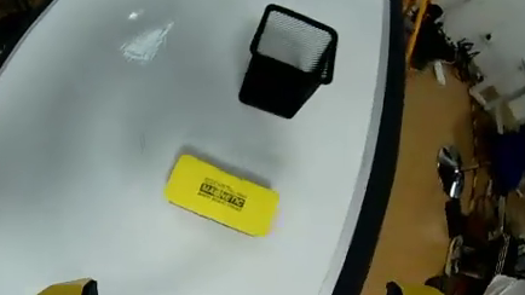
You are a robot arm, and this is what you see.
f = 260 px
> In this image, is the yellow eraser at (221, 194) narrower than 1.9cm?
no
> What is the true length of the yellow eraser at (221, 194), not its size in pixels?
Maybe 11.3cm.
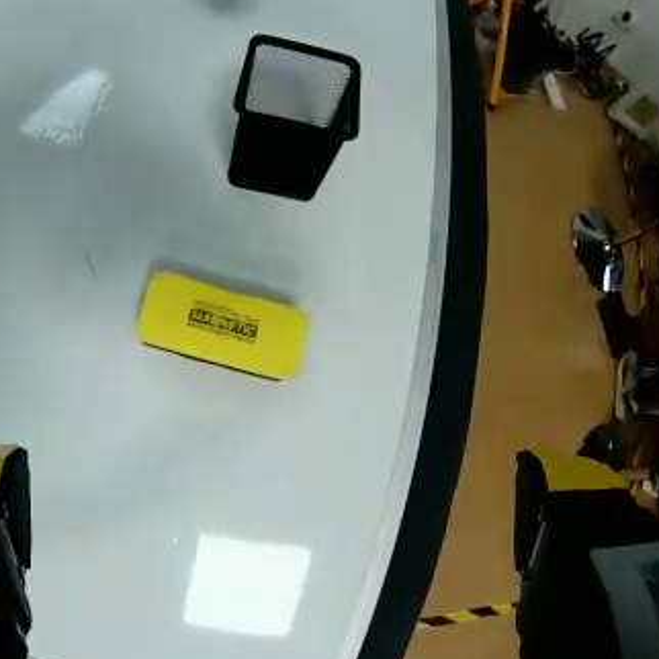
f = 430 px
> In this image, is the eraser at (220, 324) narrower than 3cm?
no
> What is the true length of the eraser at (220, 324), not its size in pixels?
Maybe 11.0cm.
